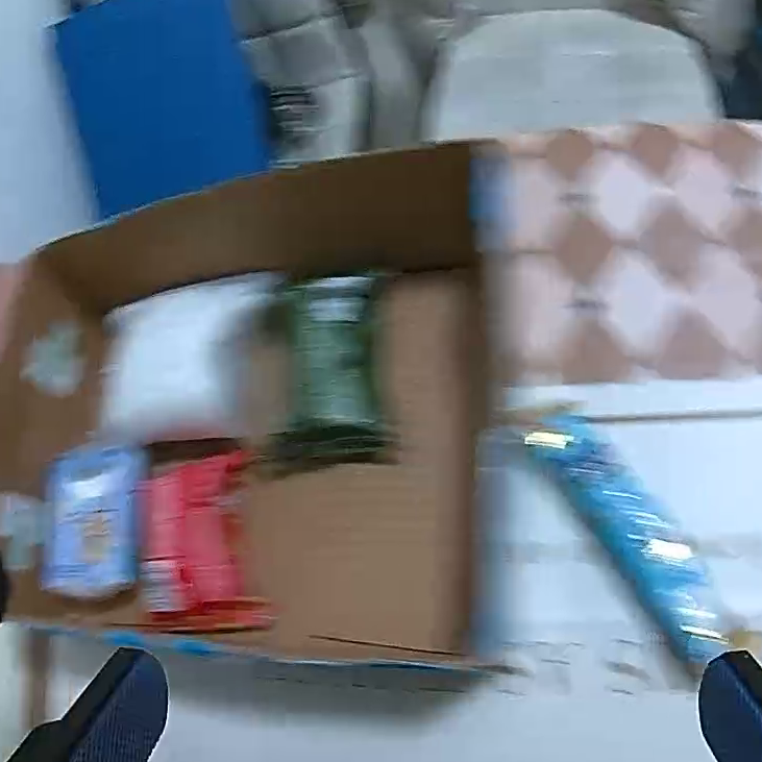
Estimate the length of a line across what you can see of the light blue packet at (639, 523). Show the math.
Physical size ≈ 3.9 cm
Edge pixels: (602, 553), (663, 506)
Apparent size = √((663 - 602)² + (553 - 506)²) = 77 px
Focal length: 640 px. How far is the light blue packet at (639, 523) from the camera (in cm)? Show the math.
Distance = focal length · physical size / apparent size = 640 · 3.9 / 77 = 32.4 cm
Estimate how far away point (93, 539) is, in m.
0.359
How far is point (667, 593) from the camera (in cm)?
29.2
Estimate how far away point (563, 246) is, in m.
0.381
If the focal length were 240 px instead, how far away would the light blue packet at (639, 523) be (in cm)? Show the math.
Distance = focal length · physical size / apparent size = 240 · 3.9 / 77 = 12.2 cm
